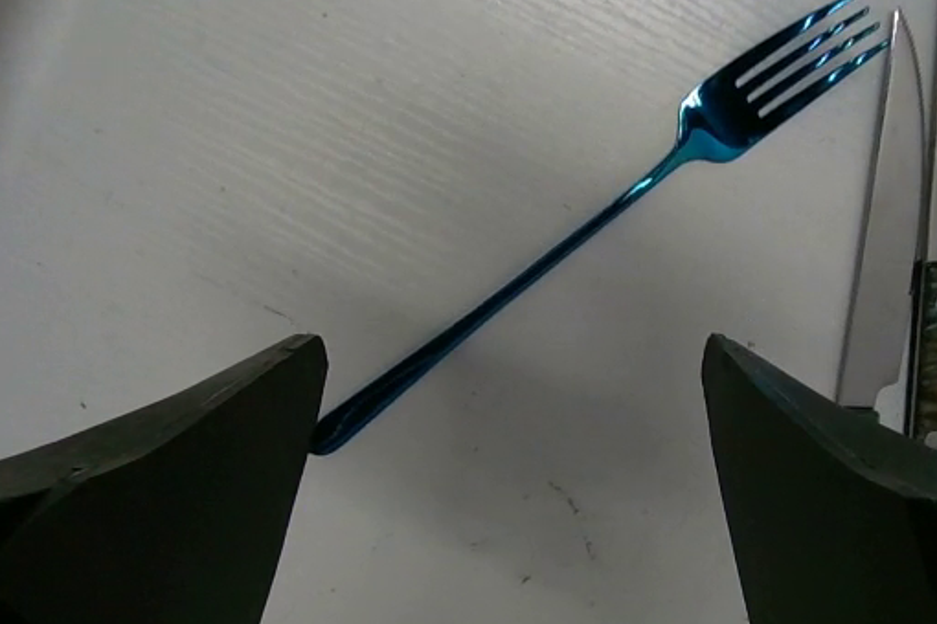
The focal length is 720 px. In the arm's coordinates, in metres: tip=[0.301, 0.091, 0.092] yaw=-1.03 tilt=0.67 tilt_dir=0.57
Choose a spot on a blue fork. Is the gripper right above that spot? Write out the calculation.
Blue fork: at (598, 226)
Going straight down, the gripper lands at: (528, 271)
Offset right in the picture ≈ 0.022 m
Offset up in the picture ≈ 0.015 m
Picture right, in the arm's axes = (cos(yaw), sin(yaw)) = (cos(-1.03), sin(-1.03)) = (0.515, -0.857)
Picture up, in the arm's axes = (-sin(yaw), cos(yaw)) = (0.857, 0.515)
Move = offset right · picture right + offset up · picture up = 0.022 · (0.515, -0.857) + 0.015 · (0.857, 0.515) = (0.024, -0.011) m
Goal = tip + move = (0.301, 0.091) + (0.024, -0.011) = (0.325, 0.080) m
Length of the move = √(0.024² + (-0.011)²) = 0.026 m
Lined up (within 0.02 m)? 0.026 ≥ 0.02, so no
